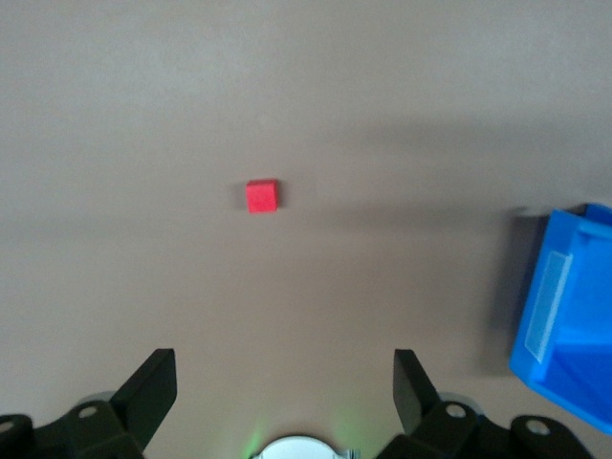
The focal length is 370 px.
[INFO] pixel column 418, row 20 distance from lens (cm): 40.5
[INFO] distance camera to the bin near column 569, row 330 (cm): 54.1
[INFO] the red cube near column 263, row 196 depth value (cm): 45.2
[INFO] pixel column 213, row 193 z-depth (cm): 47.7
[INFO] pixel column 269, row 336/pixel column 592, row 125 closer to camera: pixel column 592, row 125
[INFO] 3D dist the bin near column 569, row 330 to the red cube near column 263, row 196 (cm): 48.6
[INFO] more distant: pixel column 507, row 165 or pixel column 251, row 325: pixel column 251, row 325
